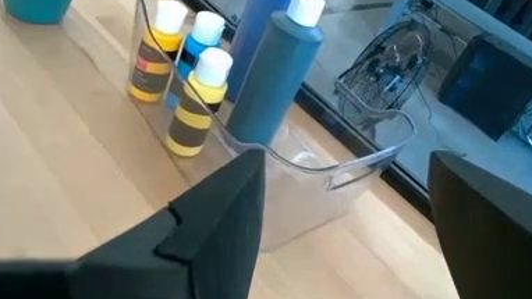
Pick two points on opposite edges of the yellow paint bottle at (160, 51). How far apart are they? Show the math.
True size ≈ 3.4 cm
Edges: (139, 44), (176, 57)
Size in pixels = √((176 - 139)² + (57 - 44)²) = 39 px
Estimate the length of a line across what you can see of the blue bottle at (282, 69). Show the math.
True size ≈ 4.7 cm
Edges: (255, 57), (303, 78)
Size in pixels = √((303 - 255)² + (78 - 57)²) = 52 px
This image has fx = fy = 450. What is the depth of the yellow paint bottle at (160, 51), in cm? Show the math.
Distance from the camera = focal length × true size / size in pixels = 450 × 3.4 / 39 = 39.2 cm
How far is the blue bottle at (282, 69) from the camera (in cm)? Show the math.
Distance from the camera = focal length × true size / size in pixels = 450 × 4.7 / 52 = 40.7 cm
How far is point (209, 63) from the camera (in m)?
0.363
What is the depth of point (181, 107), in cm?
38.2
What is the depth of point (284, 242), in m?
0.377
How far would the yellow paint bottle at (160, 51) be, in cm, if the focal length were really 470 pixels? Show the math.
Distance from the camera = focal length × true size / size in pixels = 470 × 3.4 / 39 = 41.0 cm
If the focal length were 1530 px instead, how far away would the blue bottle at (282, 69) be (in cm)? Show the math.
Distance from the camera = focal length × true size / size in pixels = 1530 × 4.7 / 52 = 138.3 cm
